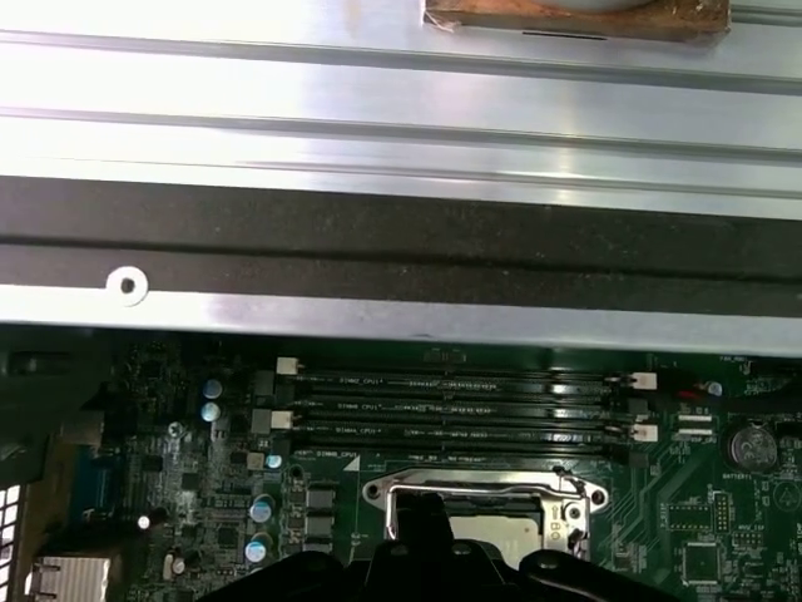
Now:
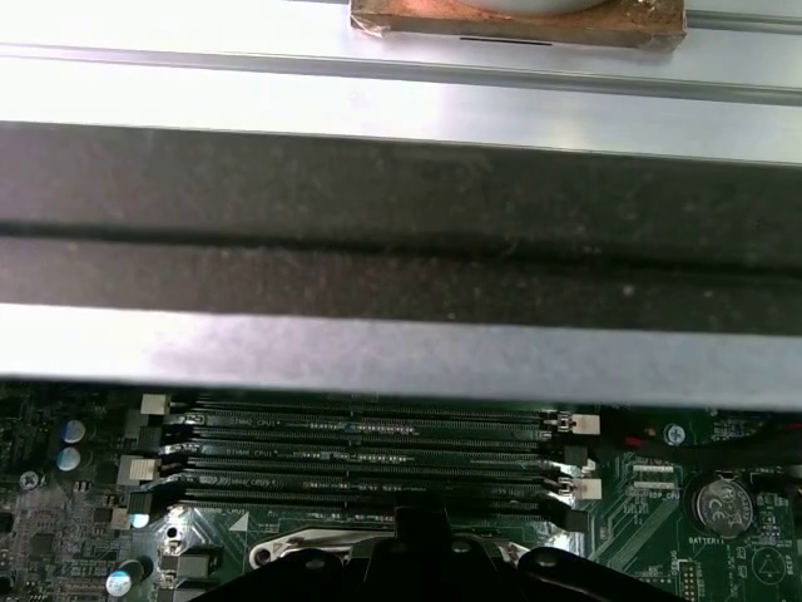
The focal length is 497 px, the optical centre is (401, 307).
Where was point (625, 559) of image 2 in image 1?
[670, 492]
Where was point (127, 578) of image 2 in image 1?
[267, 508]
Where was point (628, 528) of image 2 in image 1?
[673, 466]
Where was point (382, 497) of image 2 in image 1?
[472, 441]
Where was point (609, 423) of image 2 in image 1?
[663, 379]
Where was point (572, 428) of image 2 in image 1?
[632, 384]
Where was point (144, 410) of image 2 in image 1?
[280, 371]
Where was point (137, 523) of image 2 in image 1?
[271, 464]
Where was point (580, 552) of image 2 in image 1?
[634, 487]
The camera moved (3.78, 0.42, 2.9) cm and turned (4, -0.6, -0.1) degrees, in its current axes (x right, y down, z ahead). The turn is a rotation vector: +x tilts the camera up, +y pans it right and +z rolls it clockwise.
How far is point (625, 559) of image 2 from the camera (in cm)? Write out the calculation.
In image 1: (670, 492)
Lens distortion: small
Without the rotation = (670, 492) rotated by (-4, 0.6, 0.1) degrees = (684, 534)
Parallax in x = 684 - 625 = 59 px
Pixels from centre = 684 - 401 = 283 px
Depth = (focal length * move right - pixels from centre * move ahead) / parallax = (497 * 3.78 - 283 * 2.9) / 59 = (1878.66 - 820.7) / 59 = 1057.96 / 59 = 17.9 cm
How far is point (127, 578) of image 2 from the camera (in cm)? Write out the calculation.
In image 1: (267, 508)
Lens distortion: small
Without the rotation = (267, 508) rotated by (-4, 0.6, 0.1) degrees = (268, 549)
Parallax in x = 268 - 127 = 141 px
Pixels from centre = 268 - 401 = -133 px
Depth = (focal length * move right - pixels from centre * move ahead) / parallax = (497 * 3.78 - (-133) * 2.9) / 141 = (1878.66 - (-385.7)) / 141 = 2264.36 / 141 = 16.1 cm
